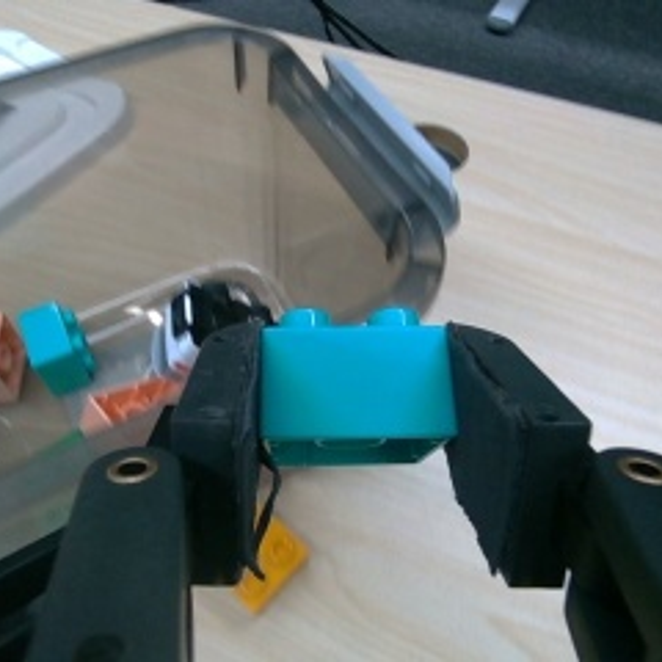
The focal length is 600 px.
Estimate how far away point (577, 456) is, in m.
0.07
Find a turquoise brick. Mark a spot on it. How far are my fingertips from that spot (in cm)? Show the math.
Where the fingertips would meet: pixel (349, 365), depth ~ 11.2 cm
Turquoise brick: pixel (62, 359), depth ~ 27.0 cm
Forward = object depth - fingertip depth = 27.0 - 11.2 = 15.8 cm
Right of the fingertips ~ -11.7 cm
Down from the fingertips ~ 0.7 cm
Distance = sqrt(forward**2 + right**2 + down**2) = sqrt(15.8**2 + (-11.7)**2 + 0.7**2) = 19.7 cm
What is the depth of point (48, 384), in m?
0.28
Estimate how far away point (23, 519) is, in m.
0.14
